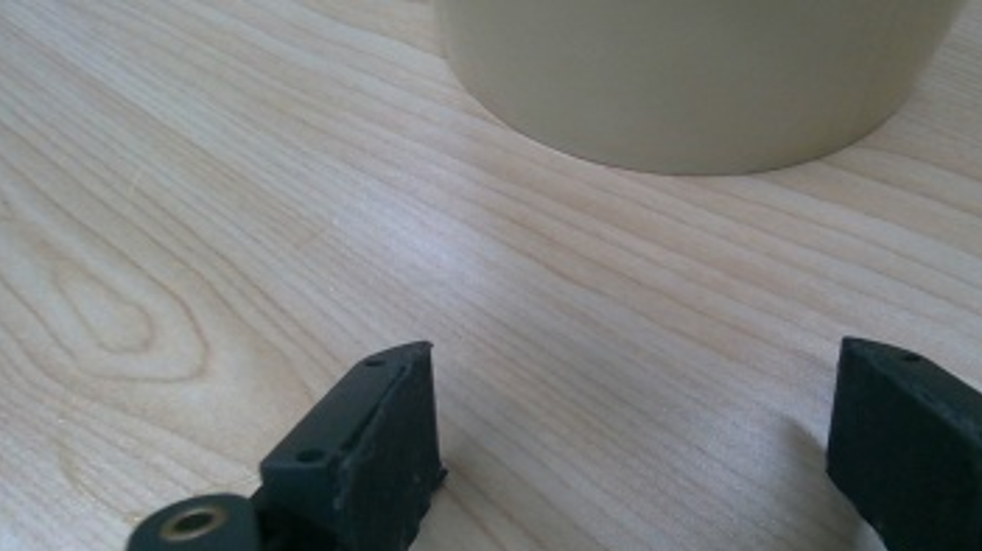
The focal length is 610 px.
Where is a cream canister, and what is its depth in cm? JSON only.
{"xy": [692, 71], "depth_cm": 11.7}
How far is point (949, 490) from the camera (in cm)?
6.6
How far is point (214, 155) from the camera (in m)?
0.143
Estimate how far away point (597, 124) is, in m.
0.132
